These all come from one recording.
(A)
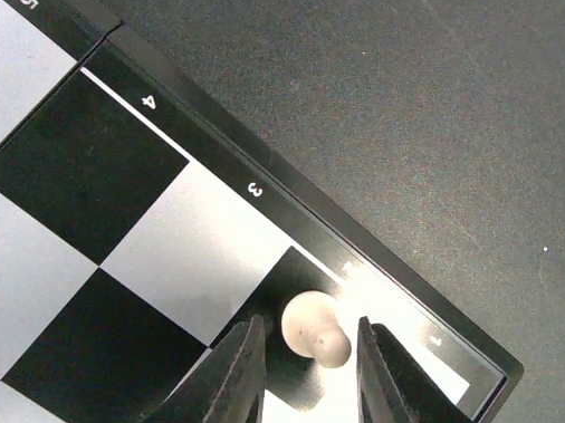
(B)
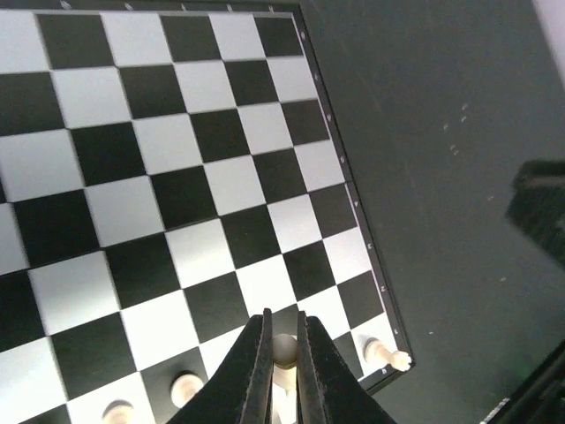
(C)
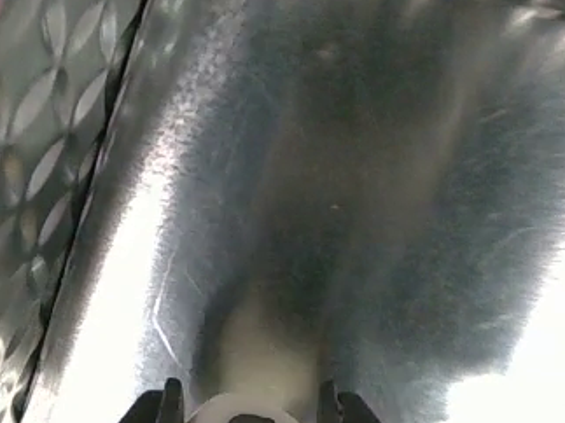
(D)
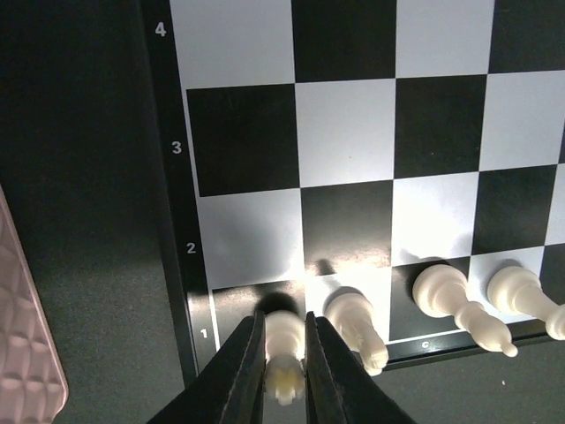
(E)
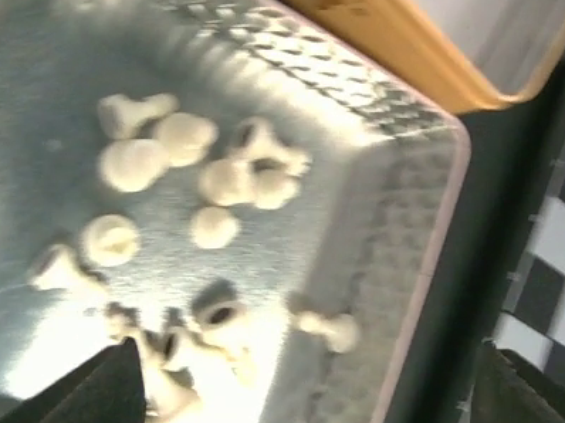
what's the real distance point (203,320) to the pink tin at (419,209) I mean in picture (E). 9.4 cm
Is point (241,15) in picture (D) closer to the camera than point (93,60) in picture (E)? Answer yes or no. yes
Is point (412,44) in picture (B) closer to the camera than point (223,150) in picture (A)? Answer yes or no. no
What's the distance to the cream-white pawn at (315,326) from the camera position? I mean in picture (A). 10.2 cm
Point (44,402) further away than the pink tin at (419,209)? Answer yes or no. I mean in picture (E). no
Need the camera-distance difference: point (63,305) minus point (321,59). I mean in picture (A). -2.2 cm
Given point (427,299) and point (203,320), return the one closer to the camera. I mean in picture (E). point (203,320)
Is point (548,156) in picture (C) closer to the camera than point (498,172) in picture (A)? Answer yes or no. yes
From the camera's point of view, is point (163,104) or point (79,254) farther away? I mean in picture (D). point (79,254)
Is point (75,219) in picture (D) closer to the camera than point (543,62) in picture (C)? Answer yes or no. no
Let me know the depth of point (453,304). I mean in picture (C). 10.4 cm
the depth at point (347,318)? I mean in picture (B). 22.9 cm
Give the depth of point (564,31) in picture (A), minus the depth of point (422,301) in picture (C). 3.1 cm
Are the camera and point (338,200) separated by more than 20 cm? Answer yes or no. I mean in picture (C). no
